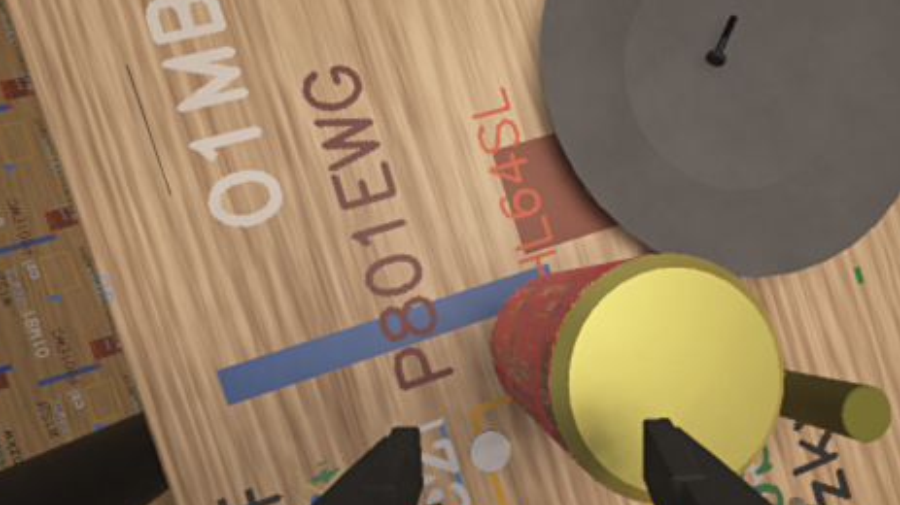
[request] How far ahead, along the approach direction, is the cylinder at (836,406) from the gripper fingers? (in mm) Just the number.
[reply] 102
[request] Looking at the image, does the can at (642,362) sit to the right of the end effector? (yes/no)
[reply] yes
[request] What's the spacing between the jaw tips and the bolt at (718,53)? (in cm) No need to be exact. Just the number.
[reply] 23
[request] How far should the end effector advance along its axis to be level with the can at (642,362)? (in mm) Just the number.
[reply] 30
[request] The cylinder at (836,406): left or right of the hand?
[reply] right
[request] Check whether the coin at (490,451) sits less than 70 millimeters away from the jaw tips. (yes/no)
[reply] no
